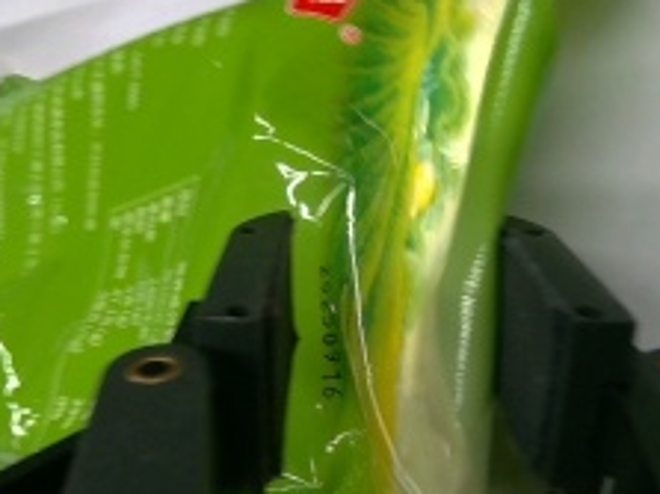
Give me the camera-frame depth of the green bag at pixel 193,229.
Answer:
13.5 centimetres.
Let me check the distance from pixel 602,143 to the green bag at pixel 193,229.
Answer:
8.7 centimetres.
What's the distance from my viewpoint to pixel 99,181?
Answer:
16.1 centimetres.
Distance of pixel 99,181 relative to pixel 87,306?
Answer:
3.6 centimetres.
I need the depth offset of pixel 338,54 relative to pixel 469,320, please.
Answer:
4.2 centimetres.
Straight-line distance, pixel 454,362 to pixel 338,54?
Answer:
7.2 centimetres.
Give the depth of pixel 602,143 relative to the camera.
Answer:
13.4 centimetres.
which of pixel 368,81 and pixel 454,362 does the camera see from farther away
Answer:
Pixel 368,81.
